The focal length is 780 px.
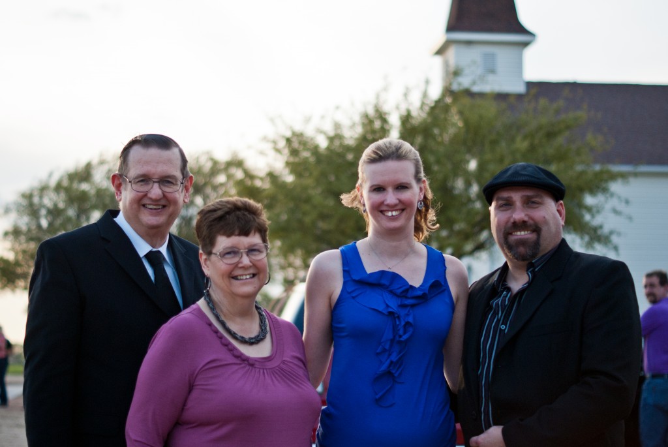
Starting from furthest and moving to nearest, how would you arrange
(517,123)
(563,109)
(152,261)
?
(563,109)
(517,123)
(152,261)

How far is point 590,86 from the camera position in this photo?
106ft

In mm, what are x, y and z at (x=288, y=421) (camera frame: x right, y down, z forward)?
(-180, 786, 3084)

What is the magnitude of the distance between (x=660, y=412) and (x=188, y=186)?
244 inches

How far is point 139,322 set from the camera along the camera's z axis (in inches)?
134

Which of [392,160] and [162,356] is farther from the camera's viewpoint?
[392,160]

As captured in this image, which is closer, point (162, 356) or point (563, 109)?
point (162, 356)

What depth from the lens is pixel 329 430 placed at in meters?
3.66

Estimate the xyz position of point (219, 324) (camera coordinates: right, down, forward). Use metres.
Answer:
(-0.46, 0.41, 3.15)

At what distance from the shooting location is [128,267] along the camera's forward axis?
3480 millimetres

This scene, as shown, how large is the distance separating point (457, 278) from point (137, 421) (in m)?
1.76

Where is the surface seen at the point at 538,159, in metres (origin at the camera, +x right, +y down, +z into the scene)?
(5.27, -1.65, 20.06)

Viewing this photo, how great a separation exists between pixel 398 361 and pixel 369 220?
0.81m

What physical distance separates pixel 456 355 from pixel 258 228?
1317 mm

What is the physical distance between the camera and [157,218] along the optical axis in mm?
3592

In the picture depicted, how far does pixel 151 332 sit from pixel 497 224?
5.51 ft

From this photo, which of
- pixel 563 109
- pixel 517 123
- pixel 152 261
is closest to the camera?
pixel 152 261

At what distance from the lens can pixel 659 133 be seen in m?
30.0

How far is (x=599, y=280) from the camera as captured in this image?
10.9 feet

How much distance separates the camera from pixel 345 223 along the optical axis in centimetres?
1895

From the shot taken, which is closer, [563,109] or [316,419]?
[316,419]

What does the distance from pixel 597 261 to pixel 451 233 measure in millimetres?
16176

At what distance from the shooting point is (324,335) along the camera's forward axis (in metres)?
3.81
